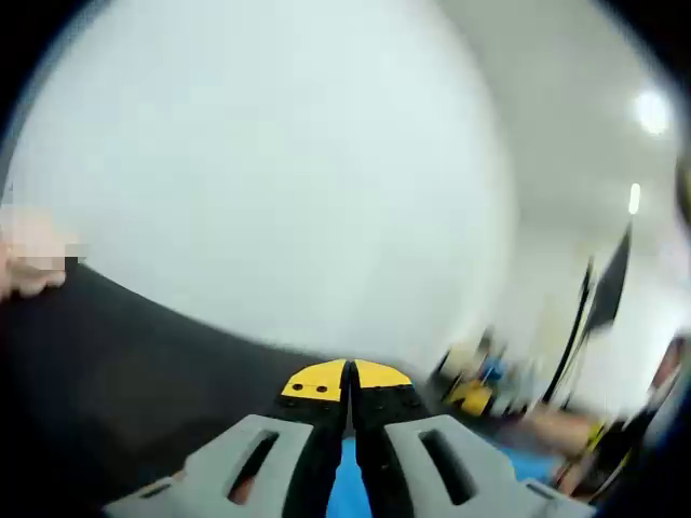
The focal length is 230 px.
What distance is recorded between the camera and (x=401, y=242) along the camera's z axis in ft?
2.054

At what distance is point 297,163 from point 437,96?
1.939 ft

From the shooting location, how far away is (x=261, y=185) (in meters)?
0.376

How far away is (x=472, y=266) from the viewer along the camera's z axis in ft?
3.119

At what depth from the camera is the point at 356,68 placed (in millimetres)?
411

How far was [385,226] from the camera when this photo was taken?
57.8cm

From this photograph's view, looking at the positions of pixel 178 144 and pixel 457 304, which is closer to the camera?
pixel 178 144

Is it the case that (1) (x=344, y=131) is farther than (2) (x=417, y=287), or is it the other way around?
(2) (x=417, y=287)

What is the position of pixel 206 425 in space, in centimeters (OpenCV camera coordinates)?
(-13.7, 15.7, 14.2)

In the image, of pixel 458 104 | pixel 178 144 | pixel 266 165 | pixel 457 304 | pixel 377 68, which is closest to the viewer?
pixel 178 144

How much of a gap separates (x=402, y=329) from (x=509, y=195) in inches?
45.78

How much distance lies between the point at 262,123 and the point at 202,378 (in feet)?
1.363

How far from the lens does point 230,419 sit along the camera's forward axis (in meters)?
0.174

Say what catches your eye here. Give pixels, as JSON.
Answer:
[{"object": "dark stand", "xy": [605, 297]}, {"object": "black table", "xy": [119, 389]}, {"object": "blue cloth", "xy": [348, 487]}]

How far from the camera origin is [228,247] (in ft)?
1.207

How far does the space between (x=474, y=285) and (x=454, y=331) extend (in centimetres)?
24.9

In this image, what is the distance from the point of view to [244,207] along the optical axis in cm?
36.8

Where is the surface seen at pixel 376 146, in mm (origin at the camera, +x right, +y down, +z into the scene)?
(61, -277, 502)
